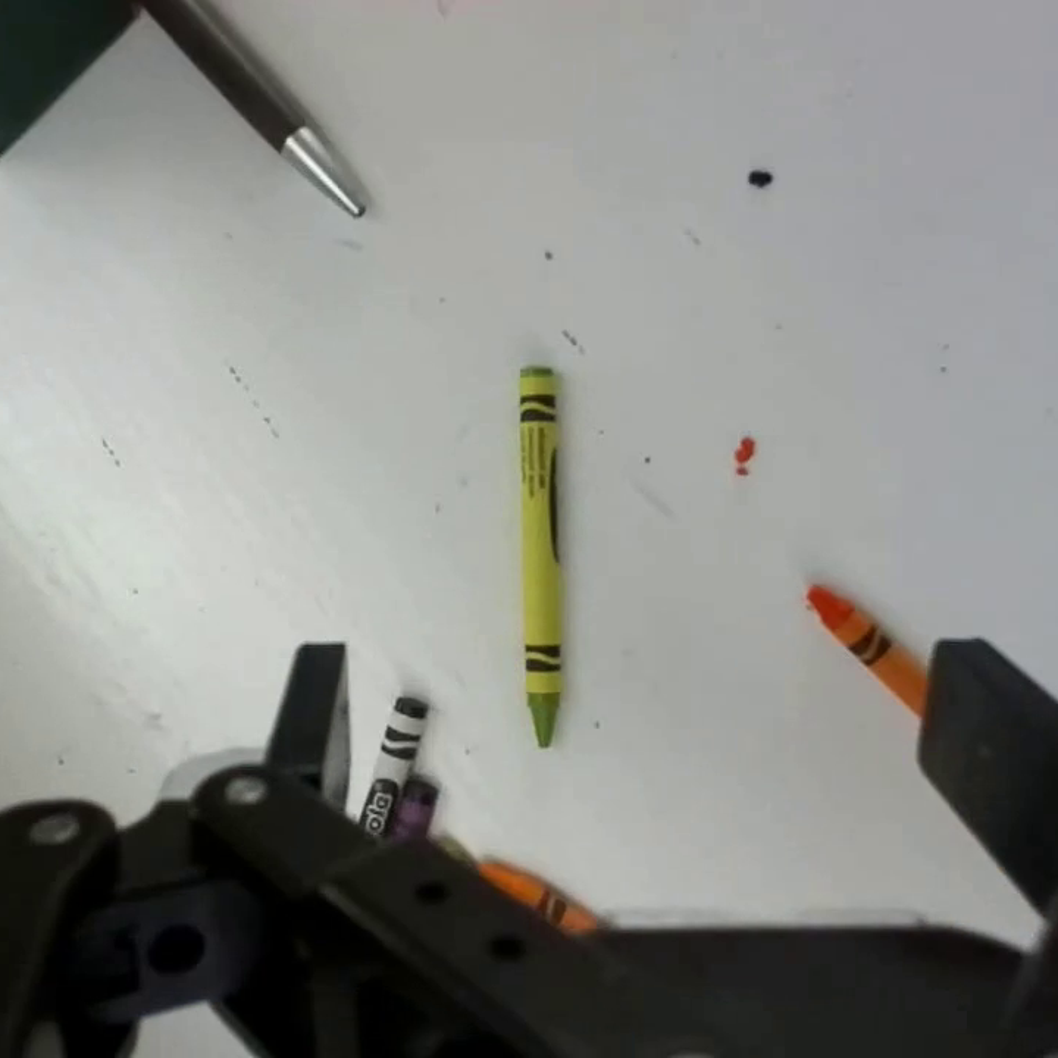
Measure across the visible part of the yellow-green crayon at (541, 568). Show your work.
Physical size ≈ 9.0 cm
Endpoints: (538, 367), (544, 747)
Size in the image = √((544 - 538)² + (747 - 367)²) = 380 px
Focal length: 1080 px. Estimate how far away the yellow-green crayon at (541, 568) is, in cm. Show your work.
Distance from the camera = focal length × physical size / size in the image = 1080 × 9.0 / 380 = 25.6 cm
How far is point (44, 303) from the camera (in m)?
0.278
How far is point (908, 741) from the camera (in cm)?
25.1
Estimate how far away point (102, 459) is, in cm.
27.6
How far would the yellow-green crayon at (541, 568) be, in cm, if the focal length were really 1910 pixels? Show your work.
Distance from the camera = focal length × physical size / size in the image = 1910 × 9.0 / 380 = 45.2 cm
